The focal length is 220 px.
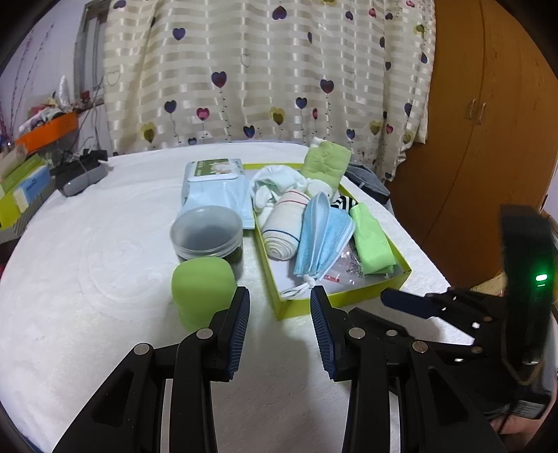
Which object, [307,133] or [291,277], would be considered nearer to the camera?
[291,277]

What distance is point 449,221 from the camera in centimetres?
73.3

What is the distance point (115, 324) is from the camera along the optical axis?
156mm

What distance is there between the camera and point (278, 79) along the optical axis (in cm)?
62.5

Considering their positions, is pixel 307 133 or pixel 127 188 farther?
pixel 307 133

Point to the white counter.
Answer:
(87, 279)

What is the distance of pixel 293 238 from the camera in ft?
0.70

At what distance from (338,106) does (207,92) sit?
0.53 meters

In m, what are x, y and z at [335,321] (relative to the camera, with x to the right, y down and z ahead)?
(0.025, 0.037, 0.087)

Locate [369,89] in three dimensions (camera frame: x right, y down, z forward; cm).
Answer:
(39.5, -63.8, 70.7)

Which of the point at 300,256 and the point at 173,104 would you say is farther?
the point at 173,104

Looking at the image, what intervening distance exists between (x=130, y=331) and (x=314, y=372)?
17.3cm

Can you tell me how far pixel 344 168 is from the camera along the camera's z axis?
0.27m

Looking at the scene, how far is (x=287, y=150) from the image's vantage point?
547 millimetres

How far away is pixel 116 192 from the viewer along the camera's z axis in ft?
1.10

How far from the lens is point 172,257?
0.769 feet

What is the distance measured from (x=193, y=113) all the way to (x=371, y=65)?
0.74m

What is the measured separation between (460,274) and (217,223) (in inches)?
40.25
